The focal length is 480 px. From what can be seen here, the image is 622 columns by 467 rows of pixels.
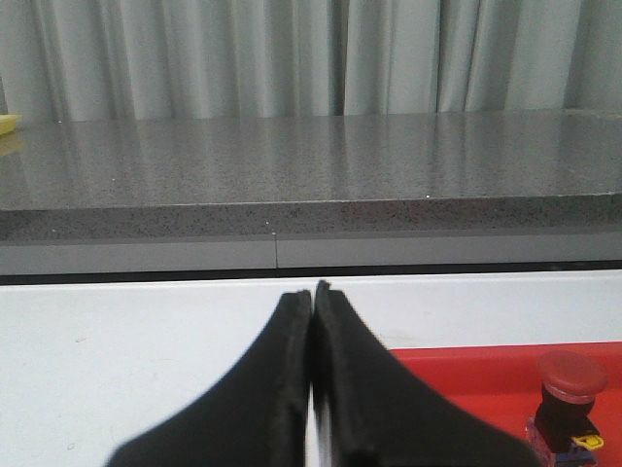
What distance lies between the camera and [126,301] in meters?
0.54

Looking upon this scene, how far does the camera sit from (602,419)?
1.150 ft

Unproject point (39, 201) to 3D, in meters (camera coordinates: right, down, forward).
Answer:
(-0.329, -0.012, 0.581)

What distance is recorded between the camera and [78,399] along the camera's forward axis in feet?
1.29

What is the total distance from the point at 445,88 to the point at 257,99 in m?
0.47

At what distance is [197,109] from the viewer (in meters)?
1.17

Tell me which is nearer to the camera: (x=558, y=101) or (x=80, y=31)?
(x=80, y=31)

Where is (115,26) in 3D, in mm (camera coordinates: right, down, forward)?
(-456, -429, 1115)

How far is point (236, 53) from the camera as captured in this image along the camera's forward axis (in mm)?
1129

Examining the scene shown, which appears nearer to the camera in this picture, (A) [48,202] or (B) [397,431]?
(B) [397,431]

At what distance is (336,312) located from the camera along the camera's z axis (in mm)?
107

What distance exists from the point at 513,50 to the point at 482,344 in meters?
0.99

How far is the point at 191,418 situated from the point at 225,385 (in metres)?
0.01

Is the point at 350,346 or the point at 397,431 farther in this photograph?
the point at 350,346

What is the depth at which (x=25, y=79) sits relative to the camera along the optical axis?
113.0 cm

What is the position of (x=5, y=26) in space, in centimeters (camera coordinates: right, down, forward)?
(-69.1, -41.7, 108.0)

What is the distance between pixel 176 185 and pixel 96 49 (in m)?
0.70

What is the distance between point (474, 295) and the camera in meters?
0.53

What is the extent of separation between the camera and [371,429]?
6.3 centimetres

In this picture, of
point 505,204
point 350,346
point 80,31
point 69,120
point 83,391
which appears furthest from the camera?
point 69,120

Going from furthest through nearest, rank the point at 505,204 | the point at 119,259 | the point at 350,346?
the point at 119,259
the point at 505,204
the point at 350,346

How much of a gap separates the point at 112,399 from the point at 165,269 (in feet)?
0.70

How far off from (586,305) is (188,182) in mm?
494
